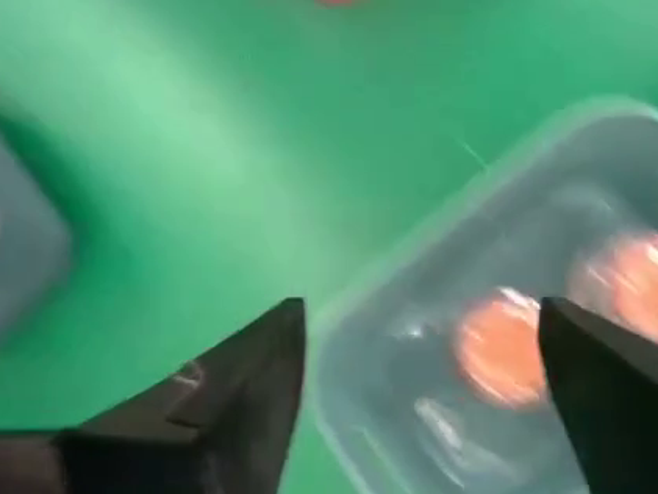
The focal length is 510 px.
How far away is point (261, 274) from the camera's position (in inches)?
9.98

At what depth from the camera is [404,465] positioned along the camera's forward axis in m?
0.220

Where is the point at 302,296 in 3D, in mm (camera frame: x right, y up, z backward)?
(-12, -23, -246)

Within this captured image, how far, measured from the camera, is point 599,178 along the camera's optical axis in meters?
0.215

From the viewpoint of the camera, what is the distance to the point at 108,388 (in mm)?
266

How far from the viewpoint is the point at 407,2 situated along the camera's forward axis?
0.255m

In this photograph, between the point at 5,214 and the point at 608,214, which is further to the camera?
the point at 5,214

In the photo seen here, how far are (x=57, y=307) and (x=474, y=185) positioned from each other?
0.223 meters

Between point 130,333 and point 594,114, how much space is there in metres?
0.248

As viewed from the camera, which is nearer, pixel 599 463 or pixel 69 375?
pixel 599 463

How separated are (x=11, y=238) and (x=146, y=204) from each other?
60 mm

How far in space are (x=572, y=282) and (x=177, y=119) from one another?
8.47 inches

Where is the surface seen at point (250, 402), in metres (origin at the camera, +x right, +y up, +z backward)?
(-0.011, -0.022, -0.074)

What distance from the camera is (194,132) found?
0.910ft

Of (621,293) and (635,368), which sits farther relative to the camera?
(621,293)

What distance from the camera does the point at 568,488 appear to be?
0.179 meters

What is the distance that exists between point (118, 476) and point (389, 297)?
0.193m

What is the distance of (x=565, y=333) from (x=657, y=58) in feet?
0.639

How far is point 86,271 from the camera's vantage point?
0.281 metres

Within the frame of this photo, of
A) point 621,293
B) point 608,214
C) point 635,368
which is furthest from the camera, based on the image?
point 608,214

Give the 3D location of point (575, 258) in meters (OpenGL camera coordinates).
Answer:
(0.107, -0.005, -0.210)

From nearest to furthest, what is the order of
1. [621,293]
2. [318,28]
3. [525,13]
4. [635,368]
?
[635,368] → [621,293] → [525,13] → [318,28]

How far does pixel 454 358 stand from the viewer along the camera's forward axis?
0.718 feet
